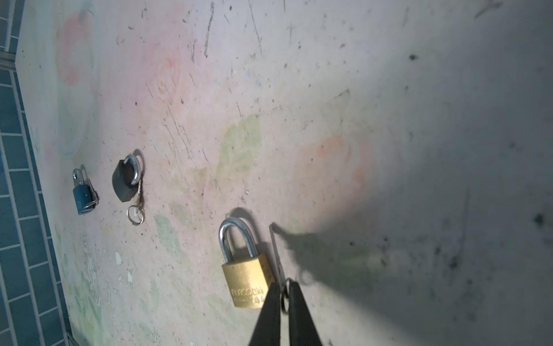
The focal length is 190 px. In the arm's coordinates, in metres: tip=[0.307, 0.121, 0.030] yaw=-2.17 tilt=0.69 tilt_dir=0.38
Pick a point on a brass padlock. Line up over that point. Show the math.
Brass padlock: at (248, 273)
Where the gripper would land: (296, 275)
Gap right in the image ~ -0.027 m
Gap up in the image ~ -0.003 m
Image right, in the arm's axes = (cos(yaw), sin(yaw)) = (cos(-2.17), sin(-2.17)) = (-0.564, -0.826)
Image up, in the arm's axes = (-sin(yaw), cos(yaw)) = (0.826, -0.564)
Move = gap right * image right + gap up * image up = -0.027 * (-0.564, -0.826) + (-0.003) * (0.826, -0.564) = (0.013, 0.024) m
Goal = tip + move = (0.307, 0.121) + (0.013, 0.024) = (0.320, 0.145) m
Length of the move = sqrt(0.013**2 + 0.024**2) = 0.027 m
Lined up before moving (within 0.02 m)? 0.027 >= 0.02, so no
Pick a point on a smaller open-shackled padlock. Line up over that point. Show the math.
Smaller open-shackled padlock: at (127, 173)
Where the gripper would land: (296, 275)
Gap right in the image ~ -0.184 m
Gap up in the image ~ 0.048 m
Image right, in the arm's axes = (cos(yaw), sin(yaw)) = (cos(-2.17), sin(-2.17)) = (-0.564, -0.826)
Image up, in the arm's axes = (-sin(yaw), cos(yaw)) = (0.826, -0.564)
Move = gap right * image right + gap up * image up = -0.184 * (-0.564, -0.826) + 0.048 * (0.826, -0.564) = (0.143, 0.125) m
Goal = tip + move = (0.307, 0.121) + (0.143, 0.125) = (0.450, 0.246) m
Length of the move = sqrt(0.143**2 + 0.125**2) = 0.190 m
Lined up before moving (within 0.02 m)? 0.190 >= 0.02, so no
